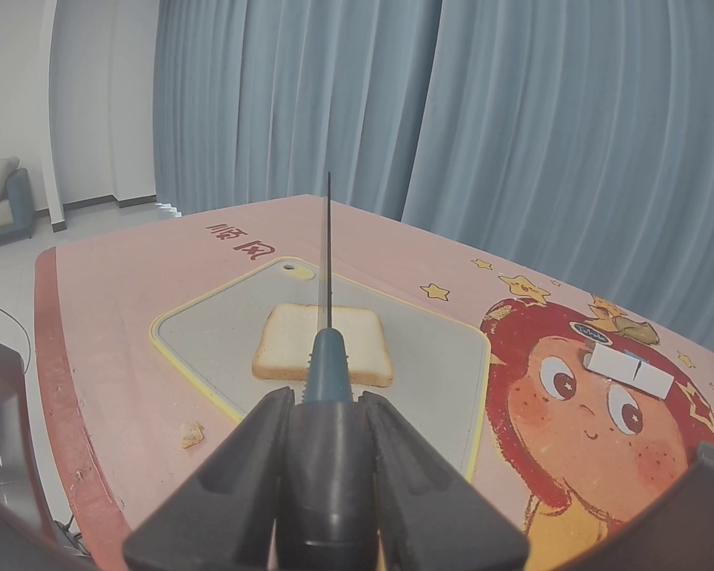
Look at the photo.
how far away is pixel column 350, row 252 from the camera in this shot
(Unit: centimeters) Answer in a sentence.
The distance from the camera to pixel column 350, row 252 is 38.9 cm.
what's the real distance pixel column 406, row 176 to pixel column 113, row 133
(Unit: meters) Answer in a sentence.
The distance separating pixel column 406, row 176 and pixel column 113, row 133 is roughly 3.126 m.
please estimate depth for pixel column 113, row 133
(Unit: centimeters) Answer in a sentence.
From the viewpoint of this photo, pixel column 113, row 133 is 190.0 cm away.
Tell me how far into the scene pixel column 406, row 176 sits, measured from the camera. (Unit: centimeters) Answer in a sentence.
Relative to the camera, pixel column 406, row 176 sits at a depth of 100.1 cm.
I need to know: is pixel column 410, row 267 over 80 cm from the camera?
No
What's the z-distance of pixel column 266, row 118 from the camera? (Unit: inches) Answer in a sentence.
Relative to the camera, pixel column 266, row 118 sits at a depth of 50.4 in.
